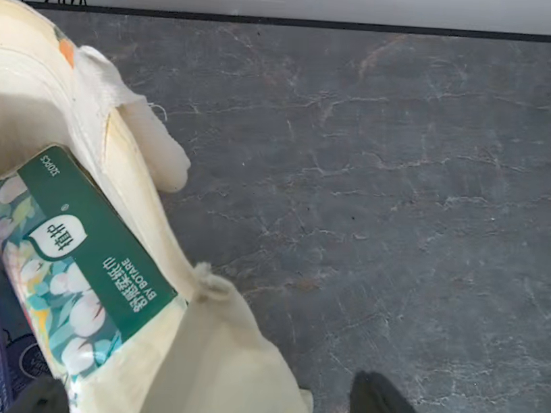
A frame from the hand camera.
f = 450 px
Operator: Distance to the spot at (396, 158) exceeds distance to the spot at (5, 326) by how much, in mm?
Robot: 267 millimetres farther.
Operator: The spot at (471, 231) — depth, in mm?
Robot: The camera is 452 millimetres from the spot at (471, 231).
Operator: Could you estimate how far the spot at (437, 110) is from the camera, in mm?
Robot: Roughly 489 millimetres from the viewpoint.
